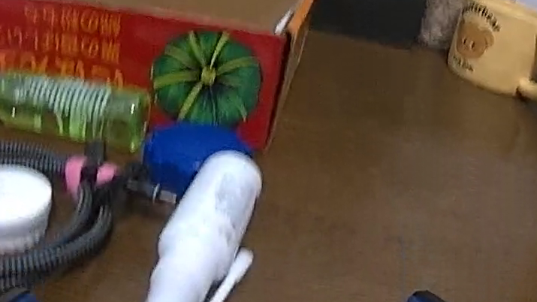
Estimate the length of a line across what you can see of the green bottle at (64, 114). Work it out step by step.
Actual size ≈ 3.3 cm
Edge pixels: (60, 138), (72, 78)
Size in the image = √((72 − 60)² + (138 − 78)²) = 61 px
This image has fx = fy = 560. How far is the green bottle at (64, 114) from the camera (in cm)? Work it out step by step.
Distance = focal length × actual size / size in the image = 560 × 3.3 / 61 = 30.3 cm
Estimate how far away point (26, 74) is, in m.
0.291
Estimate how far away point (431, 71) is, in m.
0.495
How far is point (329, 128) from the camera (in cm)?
35.3
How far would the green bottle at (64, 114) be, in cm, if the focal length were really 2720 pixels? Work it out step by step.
Distance = focal length × actual size / size in the image = 2720 × 3.3 / 61 = 147.1 cm
